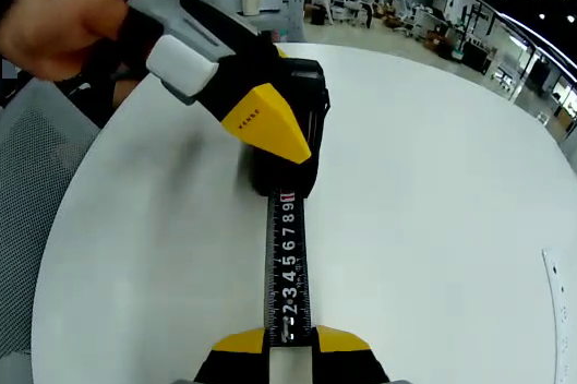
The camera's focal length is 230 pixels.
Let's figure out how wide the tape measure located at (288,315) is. 0.022 m
